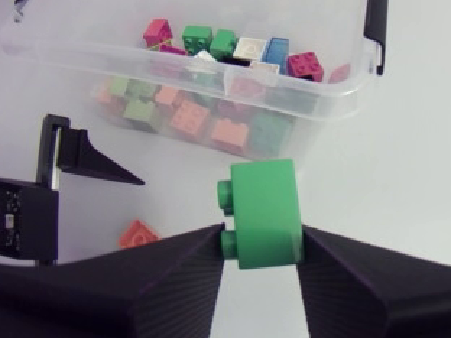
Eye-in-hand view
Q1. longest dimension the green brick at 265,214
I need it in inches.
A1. 1.3

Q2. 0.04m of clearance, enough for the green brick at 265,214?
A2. Yes

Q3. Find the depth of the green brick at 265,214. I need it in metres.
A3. 0.100

